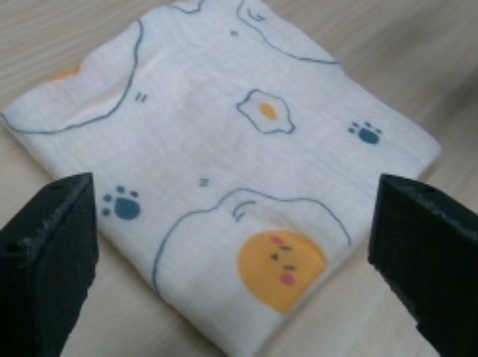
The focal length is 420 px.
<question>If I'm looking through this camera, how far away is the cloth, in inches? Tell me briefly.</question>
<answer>It's 7.2 inches away.</answer>
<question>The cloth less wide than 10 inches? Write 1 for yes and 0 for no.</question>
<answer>1</answer>
